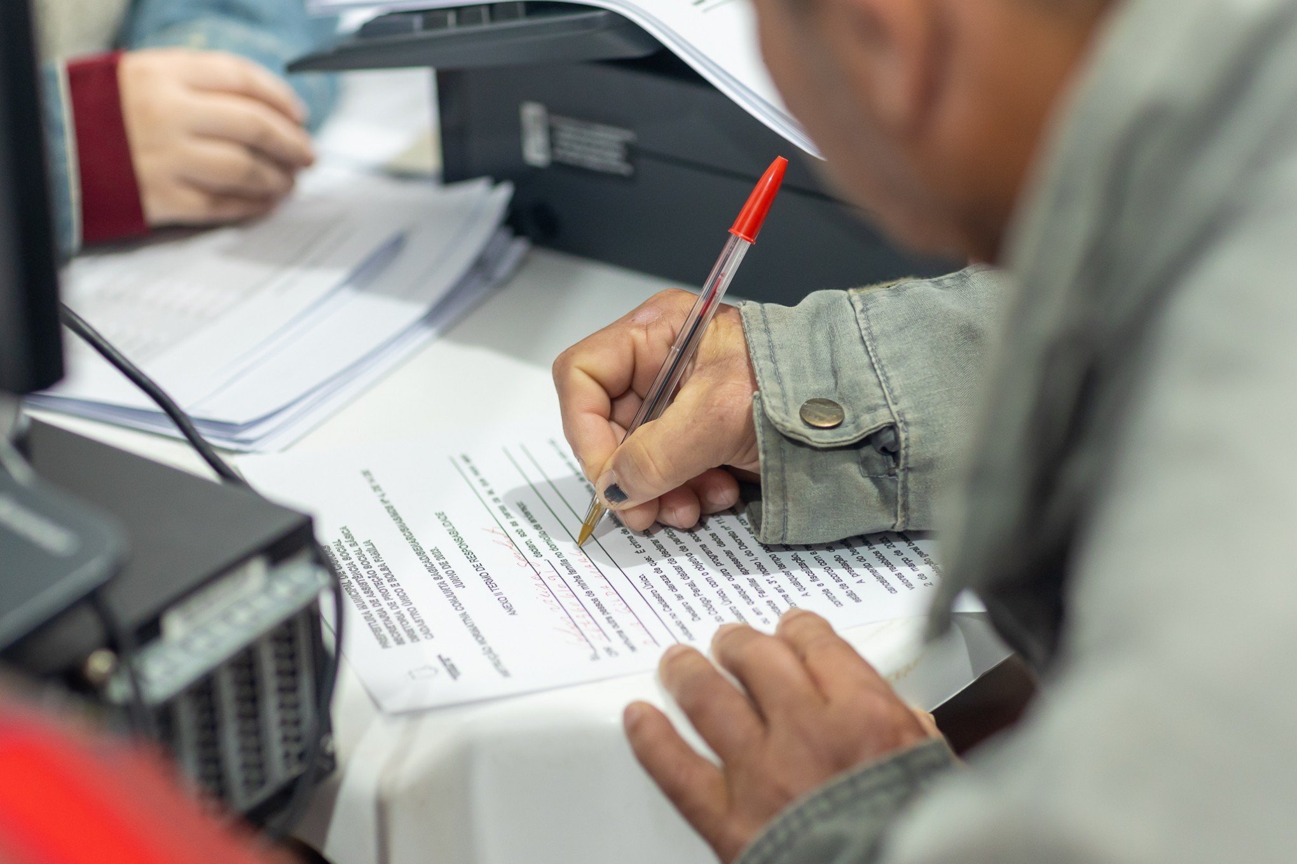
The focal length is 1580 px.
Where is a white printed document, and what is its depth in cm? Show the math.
Location: (527, 576)
Opposite edges: (247, 472), (931, 597)
Size in pixels = sqrt((931 - 247)^2 + (597 - 472)^2) = 695 px
True size ≈ 23.5 cm
Distance from the camera = focal length * true size / size in pixels = 1580 * 23.5 / 695 = 53.4 cm
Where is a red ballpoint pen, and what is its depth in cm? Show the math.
Location: (700, 311)
Opposite edges: (580, 545), (782, 160)
Size in pixels = sqrt((782 - 580)^2 + (545 - 160)^2) = 435 px
True size ≈ 15.9 cm
Distance from the camera = focal length * true size / size in pixels = 1580 * 15.9 / 435 = 57.8 cm
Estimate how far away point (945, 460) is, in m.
0.545
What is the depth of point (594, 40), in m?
0.639
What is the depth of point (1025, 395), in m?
0.385
